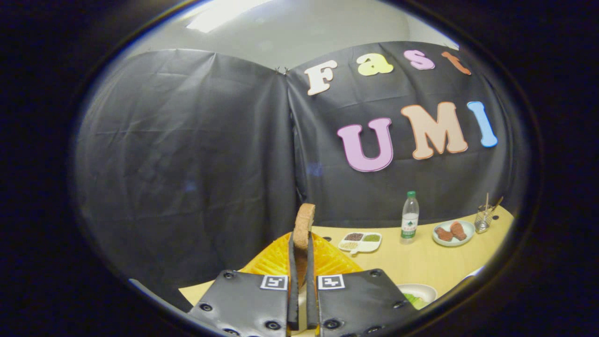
* **estimated depth of the small white divided dish seen at (360, 242) (mm):** 525
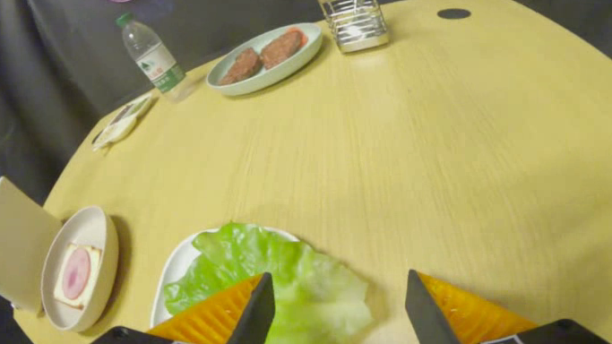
* **estimated depth of the leafy greens seen at (286, 279) (mm):** 171
